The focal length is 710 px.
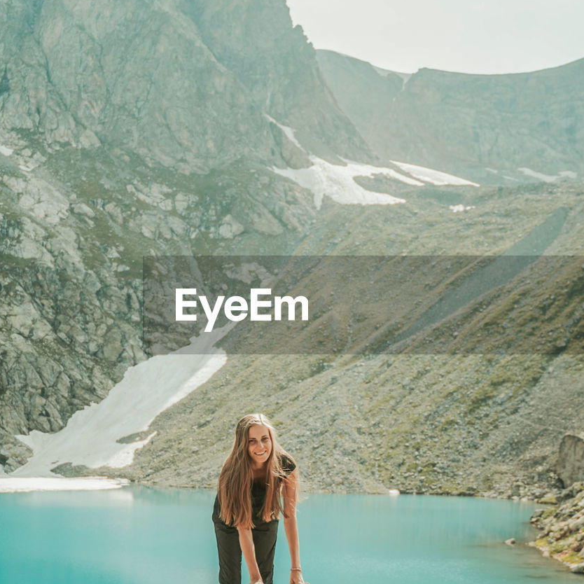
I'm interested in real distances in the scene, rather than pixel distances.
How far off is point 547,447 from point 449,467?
370 inches

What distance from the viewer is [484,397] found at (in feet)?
244

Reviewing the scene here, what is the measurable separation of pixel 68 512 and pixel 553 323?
54.2 metres

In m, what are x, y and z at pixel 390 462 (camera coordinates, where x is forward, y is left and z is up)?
(72.41, -10.00, -17.41)

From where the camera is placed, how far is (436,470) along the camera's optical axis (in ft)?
228

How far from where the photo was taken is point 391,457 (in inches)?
2878

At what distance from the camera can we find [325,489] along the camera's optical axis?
232 ft

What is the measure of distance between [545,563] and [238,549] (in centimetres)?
3602

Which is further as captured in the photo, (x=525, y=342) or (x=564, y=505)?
(x=525, y=342)

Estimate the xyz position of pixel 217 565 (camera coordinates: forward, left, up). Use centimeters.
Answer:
(4336, 458, -1682)

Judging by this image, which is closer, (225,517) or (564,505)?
(225,517)

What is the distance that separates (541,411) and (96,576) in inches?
1810

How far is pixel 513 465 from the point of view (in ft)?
215

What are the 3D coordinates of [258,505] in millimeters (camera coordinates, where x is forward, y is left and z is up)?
(6685, 314, -2025)

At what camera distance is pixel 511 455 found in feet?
219

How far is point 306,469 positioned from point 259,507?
6962 cm

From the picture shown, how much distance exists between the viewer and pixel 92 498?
72334 millimetres

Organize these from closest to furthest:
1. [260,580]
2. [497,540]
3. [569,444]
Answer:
[260,580]
[497,540]
[569,444]

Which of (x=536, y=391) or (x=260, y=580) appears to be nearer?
(x=260, y=580)

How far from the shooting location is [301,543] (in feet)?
154

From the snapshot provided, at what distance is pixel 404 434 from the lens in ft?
247

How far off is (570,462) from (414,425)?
18.6 metres

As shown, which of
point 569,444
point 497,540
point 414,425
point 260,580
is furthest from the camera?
point 414,425
